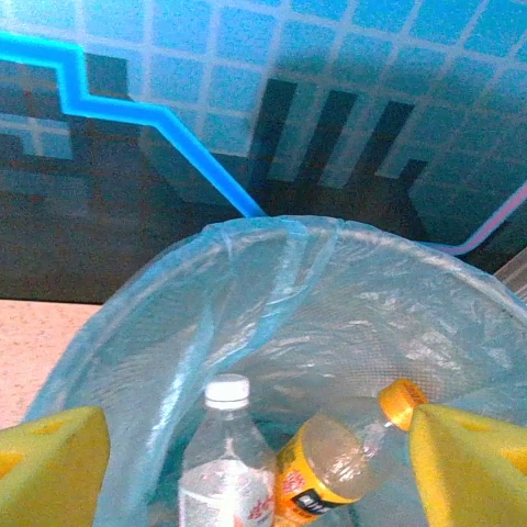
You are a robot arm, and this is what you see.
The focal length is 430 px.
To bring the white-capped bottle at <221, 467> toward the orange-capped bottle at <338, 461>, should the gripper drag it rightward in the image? Yes.
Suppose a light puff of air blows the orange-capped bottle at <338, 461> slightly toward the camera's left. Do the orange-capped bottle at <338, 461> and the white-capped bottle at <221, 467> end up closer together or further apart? Closer together.
